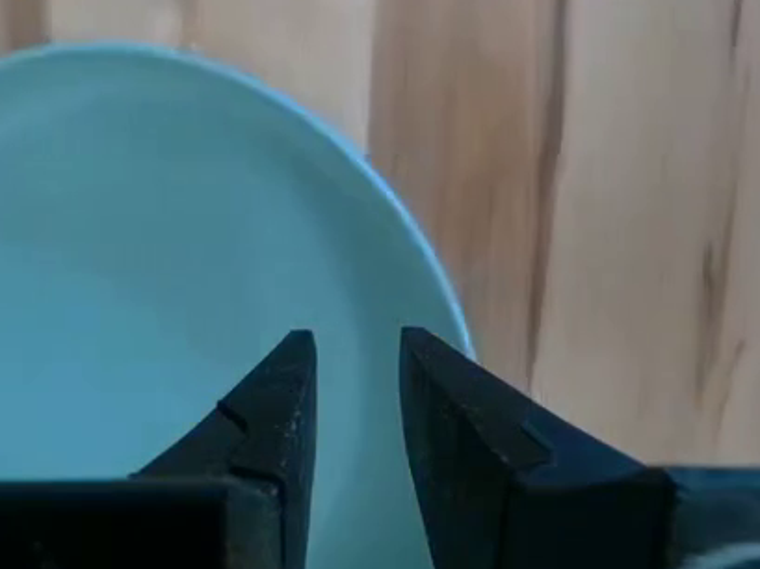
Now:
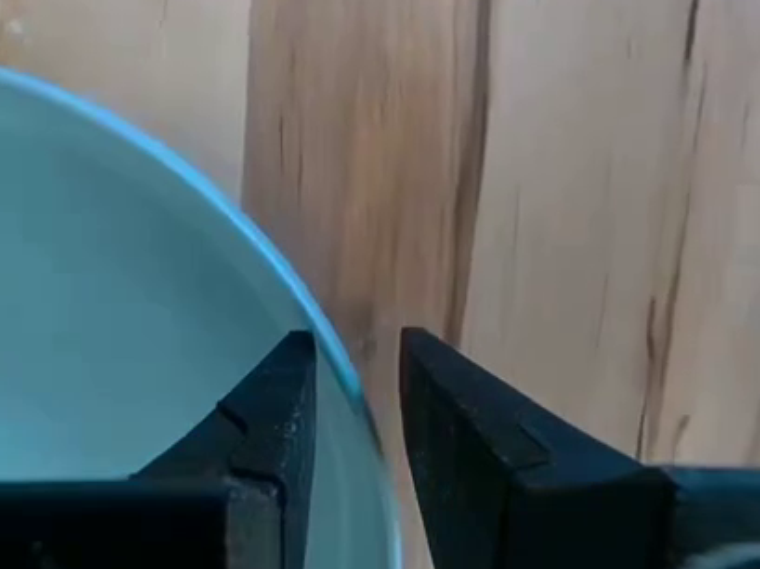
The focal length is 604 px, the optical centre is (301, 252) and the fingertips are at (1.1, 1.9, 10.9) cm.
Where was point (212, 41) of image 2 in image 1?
[343, 44]
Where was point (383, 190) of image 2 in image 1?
[479, 162]
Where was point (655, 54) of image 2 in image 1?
[705, 43]
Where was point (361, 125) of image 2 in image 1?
[461, 108]
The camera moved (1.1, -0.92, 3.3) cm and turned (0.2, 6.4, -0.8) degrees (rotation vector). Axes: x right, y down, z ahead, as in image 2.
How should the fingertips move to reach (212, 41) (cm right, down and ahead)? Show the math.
Same point in image 1: (343, 44)
Lens distortion: small
Corrected for the turn = (343, 44) rotated by (-0.2, -6.4, 0.8) degrees = (278, 47)
Disparity in x = 278 - 212 = 66 px
Pixels from centre = 278 - 301 = -23 px
Depth = (focal length * move right - pixels from centre * move ahead) / disparity = (604 * 1.1 - (-23) * 3.3) / 66 = (664.4 - (-75.9)) / 66 = 740.3 / 66 = 11.2 cm
Right of the camera = (x - centre x) * depth / focal length = (212 - 301) * 11.2 / 604 = -1.7 cm
Down from the camera = (y - centre y) * depth / focal length = (41 - 252) * 11.2 / 604 = -3.9 cm
From the fingertips = (right, down, depth) - fingertips = (-1.7, -3.9, 11.2) - (1.1, 1.9, 10.9) = (-2.8, -5.8, 0.3) cm
Would closing now pinch that exact spot? no
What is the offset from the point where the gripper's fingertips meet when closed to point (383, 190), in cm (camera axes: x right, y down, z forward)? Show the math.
Same point in image 1: (479, 162)
Lens distortion: small
Corrected for the turn = (479, 162) rotated by (-0.2, -6.4, 0.8) degrees = (409, 168)
Disparity in x = 409 - 383 = 26 px
Pixels from centre = 409 - 301 = 108 px
Depth = (focal length * move right - pixels from centre * move ahead) / disparity = (604 * 1.1 - 108 * 3.3) / 26 = (664.4 - 356.4) / 26 = 308 / 26 = 11.8 cm
Right of the camera = (x - centre x) * depth / focal length = (383 - 301) * 11.8 / 604 = 1.6 cm
Down from the camera = (y - centre y) * depth / focal length = (190 - 252) * 11.8 / 604 = -1.2 cm
From the fingertips = (right, down, depth) - fingertips = (1.6, -1.2, 11.8) - (1.1, 1.9, 10.9) = (0.5, -3.1, 0.9) cm
Would closing now pinch that exact spot? no
